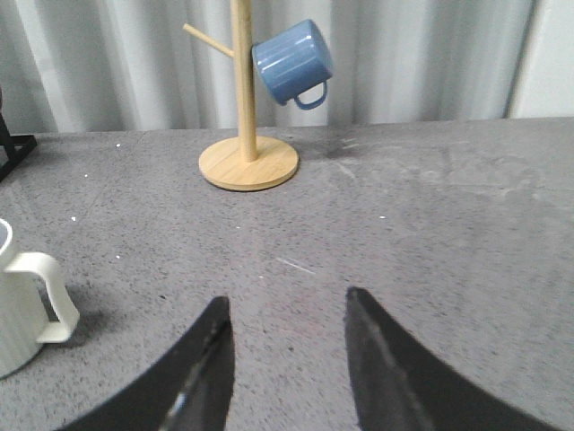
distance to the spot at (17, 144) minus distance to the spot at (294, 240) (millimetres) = 185
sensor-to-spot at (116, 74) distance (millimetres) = 654
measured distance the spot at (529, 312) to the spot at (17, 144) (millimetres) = 653
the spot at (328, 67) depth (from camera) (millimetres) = 474
